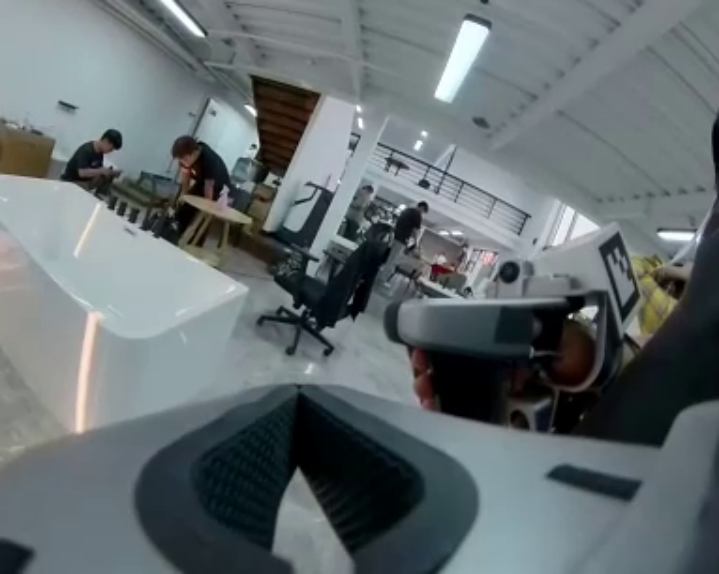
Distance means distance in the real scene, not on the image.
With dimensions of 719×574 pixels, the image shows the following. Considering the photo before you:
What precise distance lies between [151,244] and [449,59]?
2364 millimetres

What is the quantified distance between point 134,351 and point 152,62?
15.955 ft

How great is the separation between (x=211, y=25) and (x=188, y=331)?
3.99 m

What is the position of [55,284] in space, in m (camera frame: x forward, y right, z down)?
(0.495, -0.805, 0.019)

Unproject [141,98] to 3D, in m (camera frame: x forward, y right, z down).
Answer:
(2.945, -3.247, -2.916)

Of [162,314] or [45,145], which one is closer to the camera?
[162,314]

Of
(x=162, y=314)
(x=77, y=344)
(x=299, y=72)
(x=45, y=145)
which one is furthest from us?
(x=299, y=72)

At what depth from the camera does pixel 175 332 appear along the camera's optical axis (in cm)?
72.6

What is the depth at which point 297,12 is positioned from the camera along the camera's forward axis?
79.14 inches

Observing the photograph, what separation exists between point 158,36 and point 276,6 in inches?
78.95

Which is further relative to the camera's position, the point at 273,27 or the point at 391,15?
the point at 273,27

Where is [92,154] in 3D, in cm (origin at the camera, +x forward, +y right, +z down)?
(180.1, -255.2, -126.8)

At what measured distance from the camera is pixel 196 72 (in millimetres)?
3604

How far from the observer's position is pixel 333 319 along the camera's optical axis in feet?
5.94

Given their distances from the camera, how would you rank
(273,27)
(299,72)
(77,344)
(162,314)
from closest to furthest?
(77,344) → (162,314) → (273,27) → (299,72)

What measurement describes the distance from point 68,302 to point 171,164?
5.38 meters

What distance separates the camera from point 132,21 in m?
1.98

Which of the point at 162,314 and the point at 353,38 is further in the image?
the point at 353,38

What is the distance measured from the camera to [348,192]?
3.52 metres

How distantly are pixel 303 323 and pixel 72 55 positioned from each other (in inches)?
165.72

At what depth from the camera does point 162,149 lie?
393.6 centimetres

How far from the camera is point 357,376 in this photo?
7.128ft

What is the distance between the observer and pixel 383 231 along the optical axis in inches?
77.63
